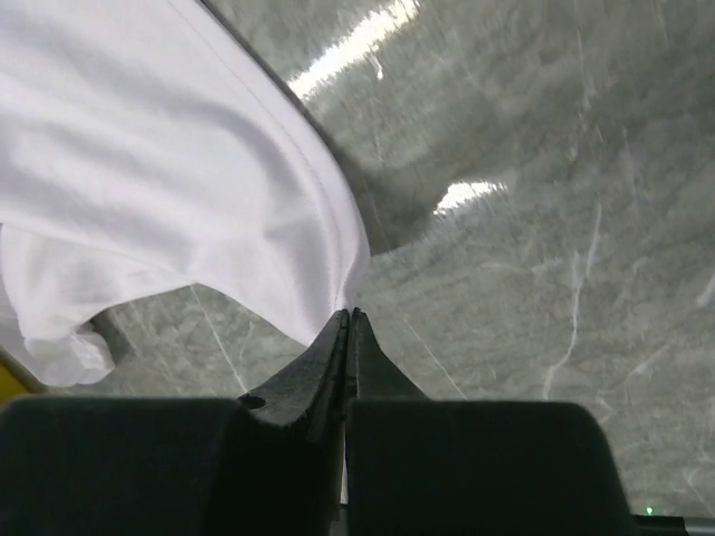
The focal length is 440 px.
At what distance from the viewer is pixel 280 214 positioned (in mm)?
221

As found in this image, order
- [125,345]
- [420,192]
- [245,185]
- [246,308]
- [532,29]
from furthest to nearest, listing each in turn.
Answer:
[125,345]
[246,308]
[245,185]
[420,192]
[532,29]

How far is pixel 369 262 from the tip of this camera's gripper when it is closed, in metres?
0.075

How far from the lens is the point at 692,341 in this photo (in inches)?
7.08

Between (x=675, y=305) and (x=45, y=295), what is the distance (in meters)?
0.388

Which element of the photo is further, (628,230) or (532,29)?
(628,230)

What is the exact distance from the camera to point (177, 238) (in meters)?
0.253

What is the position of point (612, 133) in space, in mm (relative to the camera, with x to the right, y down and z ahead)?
(85, -46, 150)

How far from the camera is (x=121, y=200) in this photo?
25.4cm

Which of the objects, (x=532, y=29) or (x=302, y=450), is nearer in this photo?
(x=302, y=450)

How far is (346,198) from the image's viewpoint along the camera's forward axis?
20.1cm

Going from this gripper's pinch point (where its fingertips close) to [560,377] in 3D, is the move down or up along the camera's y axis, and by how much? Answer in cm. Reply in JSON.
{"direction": "down", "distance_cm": 3.7}

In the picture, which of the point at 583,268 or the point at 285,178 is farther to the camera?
the point at 285,178

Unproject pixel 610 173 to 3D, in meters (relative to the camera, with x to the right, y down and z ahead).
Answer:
(0.088, -0.033, 0.157)

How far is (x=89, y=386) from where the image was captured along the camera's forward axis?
1.499ft

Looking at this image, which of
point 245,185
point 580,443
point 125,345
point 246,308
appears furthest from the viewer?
point 125,345

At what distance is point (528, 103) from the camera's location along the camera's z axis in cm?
15.5

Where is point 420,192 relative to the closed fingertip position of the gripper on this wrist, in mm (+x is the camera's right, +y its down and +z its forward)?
(29, -50, 40)

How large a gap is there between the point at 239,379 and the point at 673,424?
27.2cm

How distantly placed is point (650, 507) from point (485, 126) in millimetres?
233

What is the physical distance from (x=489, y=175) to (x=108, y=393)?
45.0 centimetres

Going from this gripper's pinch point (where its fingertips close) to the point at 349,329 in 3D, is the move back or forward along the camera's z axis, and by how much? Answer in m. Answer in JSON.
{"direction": "back", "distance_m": 0.024}

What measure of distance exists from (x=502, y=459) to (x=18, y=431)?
0.036 metres

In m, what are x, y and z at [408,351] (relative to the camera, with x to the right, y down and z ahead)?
(0.024, 0.048, 0.247)

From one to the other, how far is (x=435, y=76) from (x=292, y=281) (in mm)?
128

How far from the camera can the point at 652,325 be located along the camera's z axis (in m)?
0.183

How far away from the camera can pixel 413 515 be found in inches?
1.14
